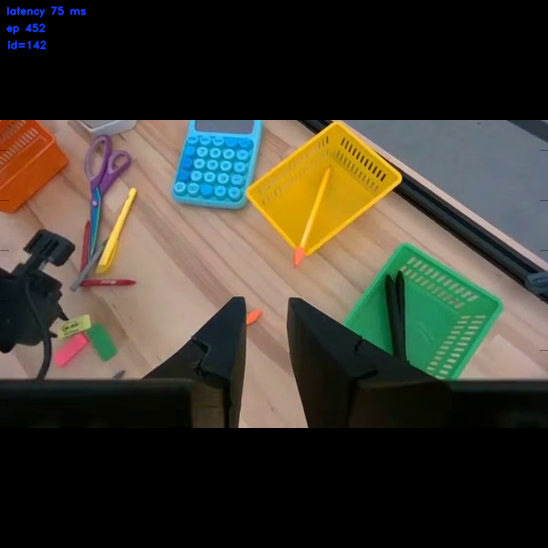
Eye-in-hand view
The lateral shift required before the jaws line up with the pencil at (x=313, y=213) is 8cm right.
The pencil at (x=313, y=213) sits 40cm from the camera.
